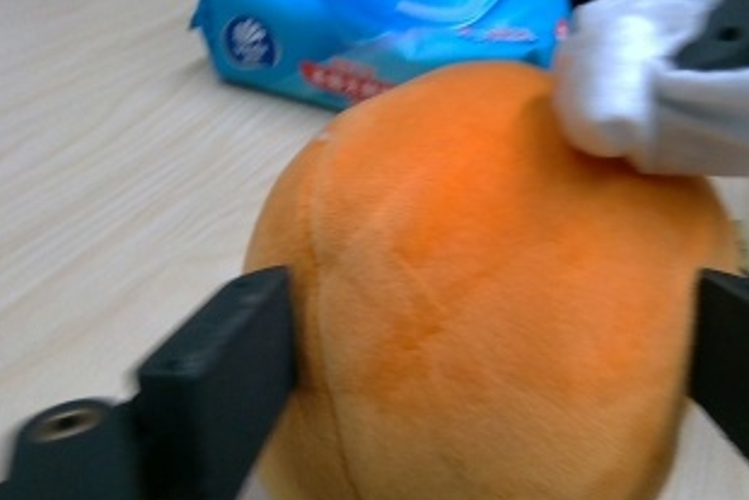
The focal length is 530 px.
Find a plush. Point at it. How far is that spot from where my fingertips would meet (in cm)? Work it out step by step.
Where the fingertips would meet: at (486, 296), depth ~ 11.4 cm
Plush: at (494, 257), depth ~ 7.6 cm
Ahead = object depth - fingertip depth = 7.6 - 11.4 = -3.8 cm
Right of the fingertips ~ -0.2 cm
Down from the fingertips ~ -0.8 cm
Total distance = sqrt(ahead**2 + right**2 + down**2) = sqrt((-3.8)**2 + (-0.2)**2 + (-0.8)**2) = 3.9 cm
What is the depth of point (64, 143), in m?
0.26
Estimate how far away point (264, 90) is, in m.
0.31
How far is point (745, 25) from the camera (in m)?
0.07
